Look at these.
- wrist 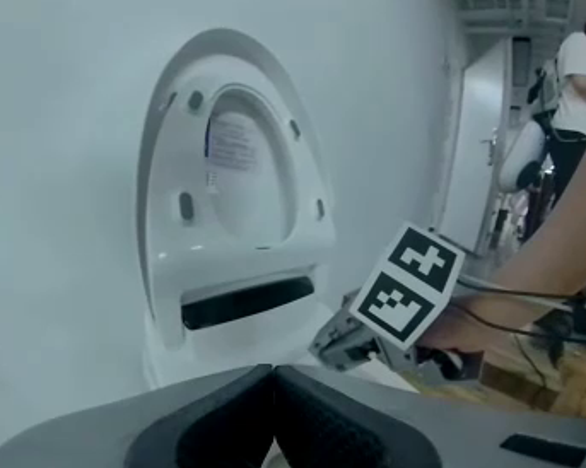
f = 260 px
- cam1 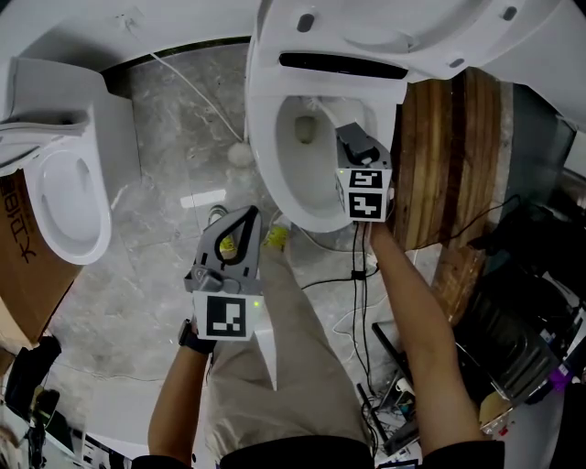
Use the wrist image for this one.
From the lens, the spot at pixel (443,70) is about 171.5 cm away.
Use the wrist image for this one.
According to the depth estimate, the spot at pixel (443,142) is 200.5 cm from the camera.
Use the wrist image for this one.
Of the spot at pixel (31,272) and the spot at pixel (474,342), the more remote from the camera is the spot at pixel (31,272).
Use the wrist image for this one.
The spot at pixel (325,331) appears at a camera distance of 32.6 cm.
